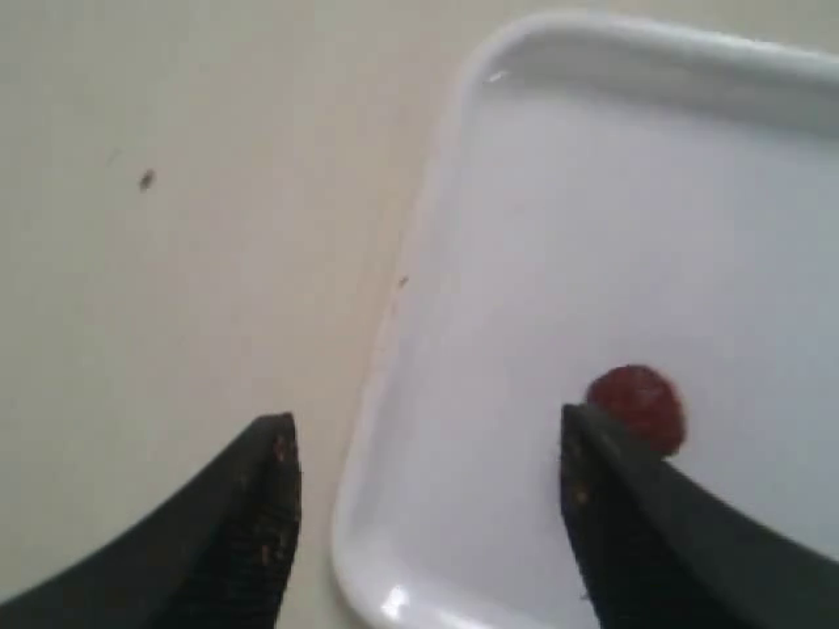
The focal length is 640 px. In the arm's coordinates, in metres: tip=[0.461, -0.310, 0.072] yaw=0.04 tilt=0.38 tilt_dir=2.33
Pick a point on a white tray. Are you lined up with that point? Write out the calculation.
White tray: pixel (627, 206)
Where the gripper would land: (493, 365)
Error right in the picture: about 0.039 m
Error up in the picture: about 0.050 m
Picture right, in the arm's axes = (cos(yaw), sin(yaw)) = (cos(0.04), sin(0.04)) = (0.999, 0.040)
Picture up, in the arm's axes = (-sin(yaw), cos(yaw)) = (-0.040, 0.999)
Move = error right * picture right + error up * picture up = 0.039 * (0.999, 0.040) + 0.050 * (-0.040, 0.999) = (0.037, 0.052) m
New position = tip + move = (0.461, -0.310) + (0.037, 0.052) = (0.498, -0.258) m
Distance to move = sqrt(0.037^2 + 0.052^2) = 0.064 m
Lined up (within 0.02 m)? 0.064 >= 0.02, so no
